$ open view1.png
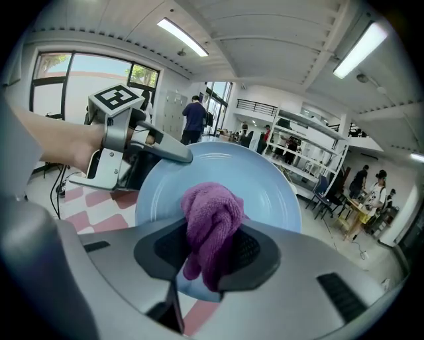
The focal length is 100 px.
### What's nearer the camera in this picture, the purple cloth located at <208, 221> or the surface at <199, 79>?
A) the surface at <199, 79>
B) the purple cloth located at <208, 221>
B

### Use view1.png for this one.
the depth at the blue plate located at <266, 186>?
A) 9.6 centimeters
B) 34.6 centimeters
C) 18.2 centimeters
C

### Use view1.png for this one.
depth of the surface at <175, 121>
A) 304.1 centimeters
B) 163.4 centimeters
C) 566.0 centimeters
A

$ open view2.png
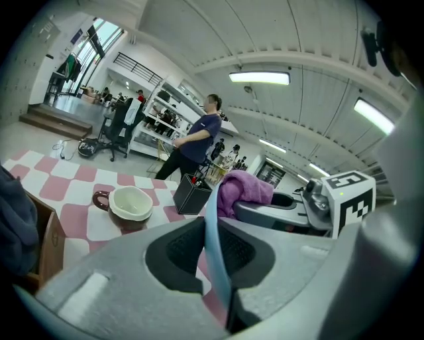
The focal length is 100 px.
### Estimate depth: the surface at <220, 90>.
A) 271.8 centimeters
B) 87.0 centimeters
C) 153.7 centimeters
A

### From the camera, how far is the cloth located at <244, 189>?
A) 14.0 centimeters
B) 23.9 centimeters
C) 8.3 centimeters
A

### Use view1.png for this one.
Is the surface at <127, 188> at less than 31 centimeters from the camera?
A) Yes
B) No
A

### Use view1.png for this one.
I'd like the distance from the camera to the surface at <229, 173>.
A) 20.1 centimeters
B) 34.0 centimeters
A

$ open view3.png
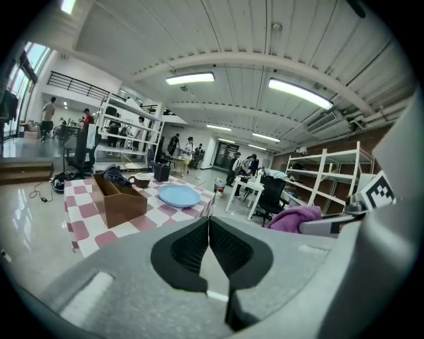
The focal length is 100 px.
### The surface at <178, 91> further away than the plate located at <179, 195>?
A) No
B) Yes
B

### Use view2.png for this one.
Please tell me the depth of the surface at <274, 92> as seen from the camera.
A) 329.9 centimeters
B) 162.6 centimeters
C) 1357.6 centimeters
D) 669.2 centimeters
B

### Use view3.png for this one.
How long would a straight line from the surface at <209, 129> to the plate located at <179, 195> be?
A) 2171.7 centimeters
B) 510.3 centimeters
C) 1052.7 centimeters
B

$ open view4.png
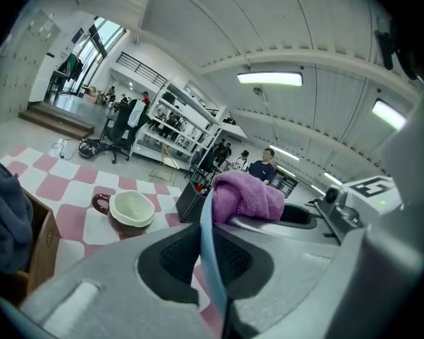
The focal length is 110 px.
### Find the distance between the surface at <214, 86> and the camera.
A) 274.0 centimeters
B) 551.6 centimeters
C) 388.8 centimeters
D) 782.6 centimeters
A

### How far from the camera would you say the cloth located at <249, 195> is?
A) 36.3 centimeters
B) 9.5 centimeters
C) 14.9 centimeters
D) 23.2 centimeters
B

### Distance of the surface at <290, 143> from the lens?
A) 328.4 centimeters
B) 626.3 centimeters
A

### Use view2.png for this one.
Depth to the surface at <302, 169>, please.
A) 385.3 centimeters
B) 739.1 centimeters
A

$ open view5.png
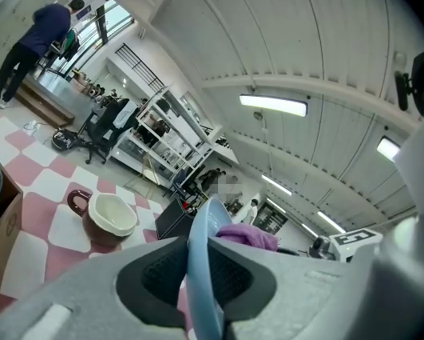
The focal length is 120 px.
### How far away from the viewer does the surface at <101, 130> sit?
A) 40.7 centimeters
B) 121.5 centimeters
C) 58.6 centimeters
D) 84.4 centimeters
B

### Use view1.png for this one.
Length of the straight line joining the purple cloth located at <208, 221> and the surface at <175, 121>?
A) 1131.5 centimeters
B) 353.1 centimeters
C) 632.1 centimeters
B

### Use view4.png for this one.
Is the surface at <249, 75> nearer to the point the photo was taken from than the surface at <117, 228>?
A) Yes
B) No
B

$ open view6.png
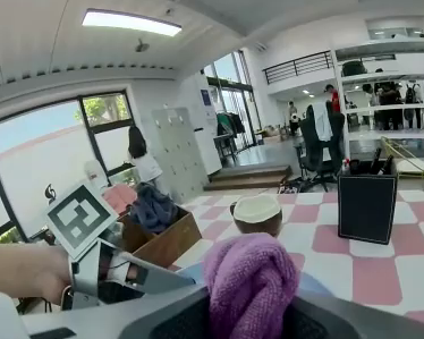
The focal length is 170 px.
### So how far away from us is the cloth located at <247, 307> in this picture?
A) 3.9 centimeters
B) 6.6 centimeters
B

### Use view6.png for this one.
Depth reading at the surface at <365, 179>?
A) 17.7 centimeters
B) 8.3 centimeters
A

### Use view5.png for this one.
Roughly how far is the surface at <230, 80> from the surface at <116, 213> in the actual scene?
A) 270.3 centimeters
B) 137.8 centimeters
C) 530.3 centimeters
A

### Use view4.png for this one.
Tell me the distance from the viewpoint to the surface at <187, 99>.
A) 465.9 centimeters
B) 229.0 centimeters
B

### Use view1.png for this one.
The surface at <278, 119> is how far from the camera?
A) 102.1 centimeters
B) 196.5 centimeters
B

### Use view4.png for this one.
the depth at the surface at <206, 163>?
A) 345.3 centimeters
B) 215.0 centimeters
A

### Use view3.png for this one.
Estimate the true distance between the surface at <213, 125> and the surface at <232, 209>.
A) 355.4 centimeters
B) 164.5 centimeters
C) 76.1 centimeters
A

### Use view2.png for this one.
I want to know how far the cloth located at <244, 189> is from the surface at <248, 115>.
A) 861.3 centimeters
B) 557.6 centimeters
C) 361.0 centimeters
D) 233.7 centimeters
C

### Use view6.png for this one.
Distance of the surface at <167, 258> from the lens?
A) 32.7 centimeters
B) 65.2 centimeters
A

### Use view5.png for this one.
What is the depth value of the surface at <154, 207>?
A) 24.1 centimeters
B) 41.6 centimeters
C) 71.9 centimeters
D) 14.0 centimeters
B

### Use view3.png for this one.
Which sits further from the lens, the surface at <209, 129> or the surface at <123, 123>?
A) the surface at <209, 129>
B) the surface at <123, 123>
A

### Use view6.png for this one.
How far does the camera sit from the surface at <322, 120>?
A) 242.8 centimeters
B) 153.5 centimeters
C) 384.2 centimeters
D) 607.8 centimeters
B

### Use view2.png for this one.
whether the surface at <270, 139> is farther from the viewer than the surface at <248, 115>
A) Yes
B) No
A

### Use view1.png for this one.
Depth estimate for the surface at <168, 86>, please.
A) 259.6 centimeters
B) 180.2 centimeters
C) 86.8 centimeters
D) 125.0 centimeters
A

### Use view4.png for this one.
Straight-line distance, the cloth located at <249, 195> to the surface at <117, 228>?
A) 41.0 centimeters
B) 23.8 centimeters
B

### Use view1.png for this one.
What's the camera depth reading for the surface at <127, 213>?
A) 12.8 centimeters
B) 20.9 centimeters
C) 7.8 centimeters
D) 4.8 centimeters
B

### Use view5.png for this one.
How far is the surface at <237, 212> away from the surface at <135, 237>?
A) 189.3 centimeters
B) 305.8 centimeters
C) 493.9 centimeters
C

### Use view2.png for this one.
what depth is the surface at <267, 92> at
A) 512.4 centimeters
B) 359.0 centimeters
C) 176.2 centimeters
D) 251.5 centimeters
C

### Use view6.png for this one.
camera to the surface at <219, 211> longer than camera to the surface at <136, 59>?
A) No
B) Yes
A

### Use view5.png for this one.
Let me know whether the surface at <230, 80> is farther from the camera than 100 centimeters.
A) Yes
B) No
A

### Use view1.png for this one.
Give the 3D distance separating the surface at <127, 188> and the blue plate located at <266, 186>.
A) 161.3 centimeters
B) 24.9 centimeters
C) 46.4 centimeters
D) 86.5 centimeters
B

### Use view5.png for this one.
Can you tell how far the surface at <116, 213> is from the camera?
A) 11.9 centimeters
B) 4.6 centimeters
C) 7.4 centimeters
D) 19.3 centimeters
D

